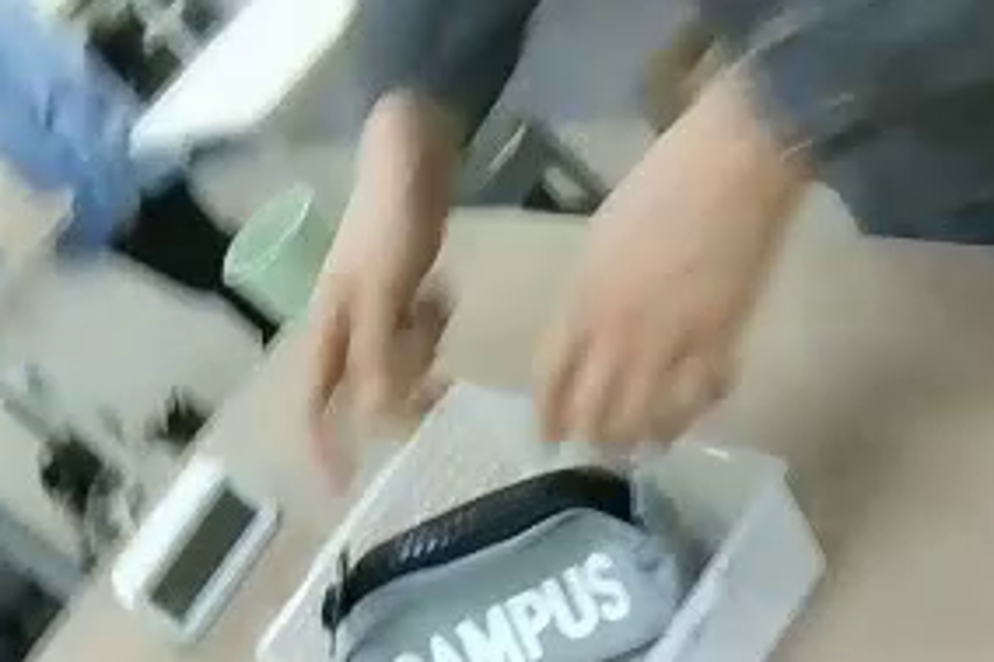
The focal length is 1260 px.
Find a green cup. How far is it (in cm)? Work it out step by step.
Position in the image: (274, 257)
Edges: (253, 304), (311, 188)
Span in the image = sqrt((311 - 253)^2 + (304 - 188)^2) = 130 px
True span: about 10.0 cm
Depth = focal length * true span / span in the image = 1260 * 10.0 / 130 = 96.9 cm
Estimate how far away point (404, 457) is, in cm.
78.8
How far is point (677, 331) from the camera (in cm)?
51.0
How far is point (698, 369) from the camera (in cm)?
51.9
